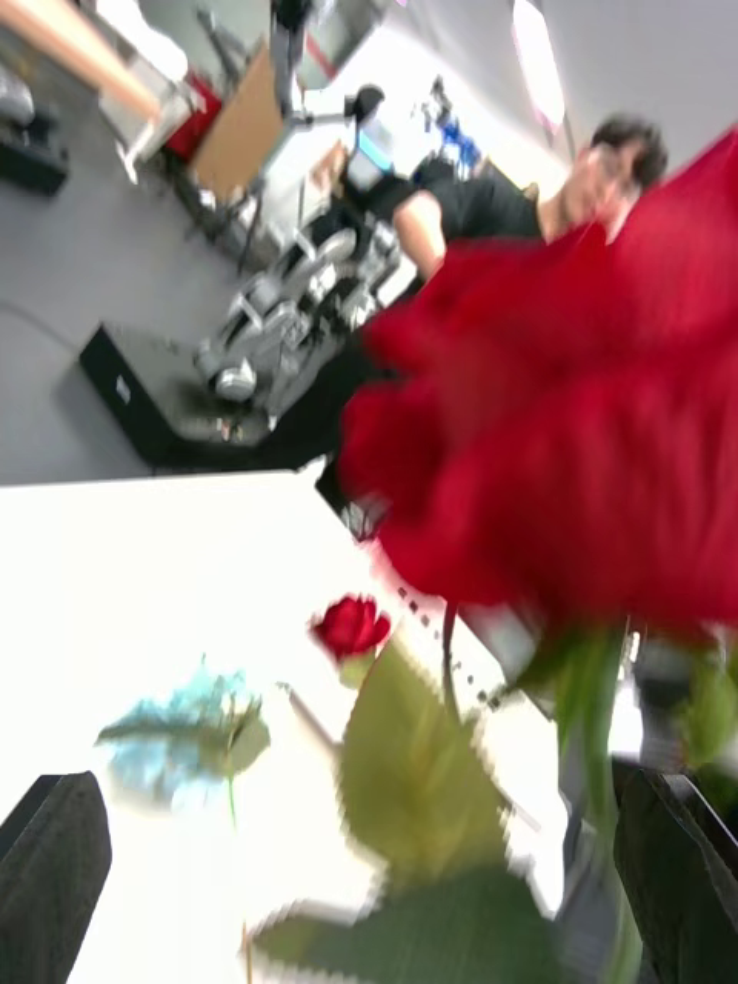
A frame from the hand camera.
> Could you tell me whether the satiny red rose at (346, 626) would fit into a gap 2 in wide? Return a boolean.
false
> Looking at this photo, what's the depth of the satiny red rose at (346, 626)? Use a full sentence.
The camera is separated from the satiny red rose at (346, 626) by 28.7 in.
